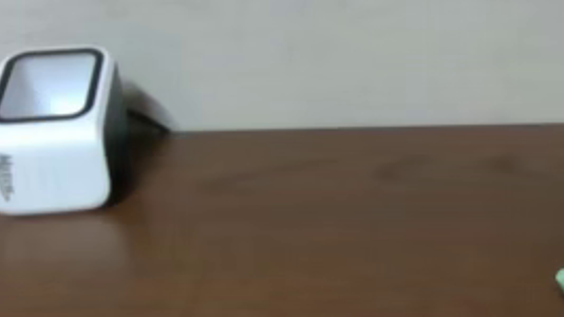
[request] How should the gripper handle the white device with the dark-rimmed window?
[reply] Grip it gently by its sides, keep off the window, and avoid tugging the cable.
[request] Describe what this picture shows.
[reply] A blurry view of a brown wooden tabletop against a pale wall, with a white boxy device with a dark-rimmed window on the left and a bit of a pale green item at the right edge.
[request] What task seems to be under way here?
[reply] No clear task can be made out, though the device on the table looks like a scanner that might be used to scan an item.
[request] What's the z-distance of the scanner at pixel (47, 132) from the camera?
[reply] 50.8 centimetres
[request] How far away does the spot at (53, 20) sit from the point where this was shot?
[reply] 62.1 centimetres
[request] Between the spot at (516, 309) and the spot at (554, 161), what's closest to the camera?
[reply] The spot at (516, 309)
[request] Checking: how far is the spot at (499, 43) from my camera right now?
[reply] 57.3 centimetres
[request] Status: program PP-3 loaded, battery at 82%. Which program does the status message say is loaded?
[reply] The loaded program is PP-3.
